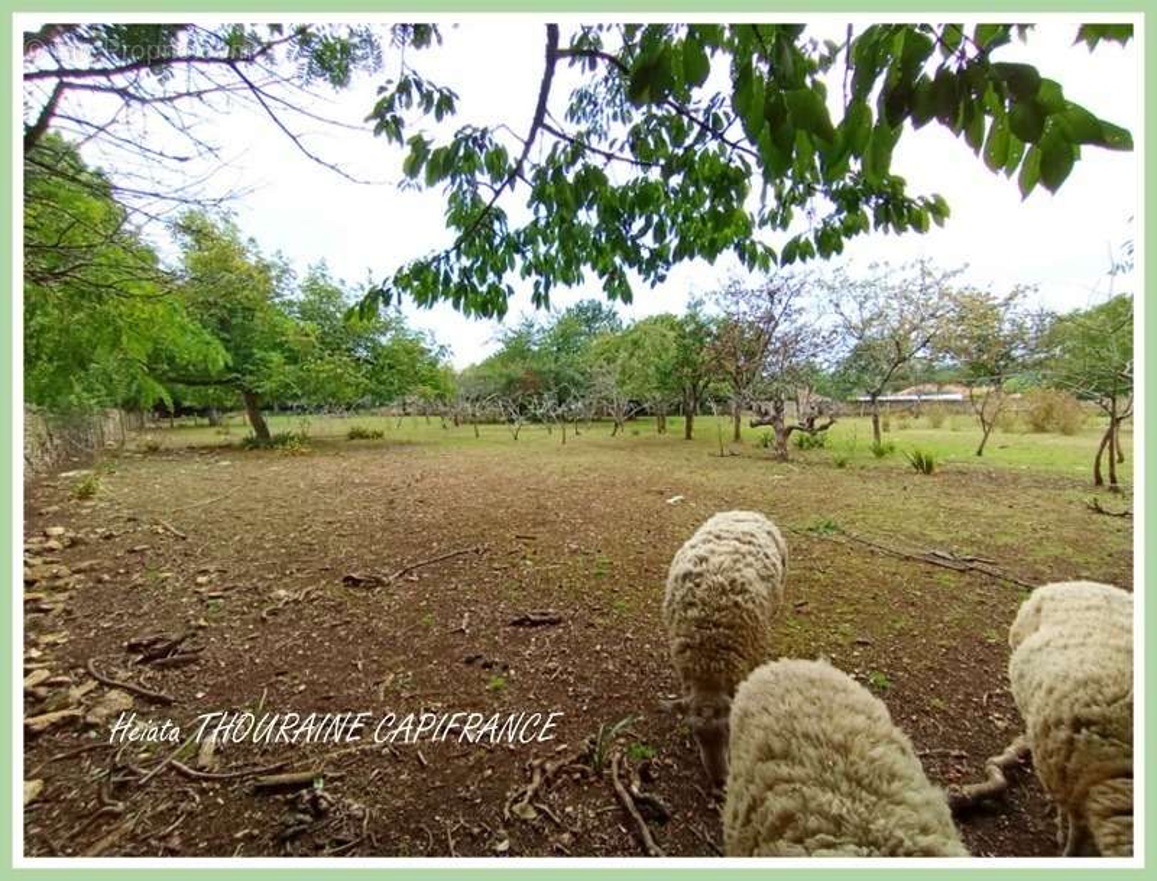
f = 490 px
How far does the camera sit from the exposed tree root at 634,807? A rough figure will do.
1.3 meters
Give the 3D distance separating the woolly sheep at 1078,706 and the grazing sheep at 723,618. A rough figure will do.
0.8 meters
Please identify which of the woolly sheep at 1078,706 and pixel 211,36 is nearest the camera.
the woolly sheep at 1078,706
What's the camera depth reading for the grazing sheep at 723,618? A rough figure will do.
1.6 meters
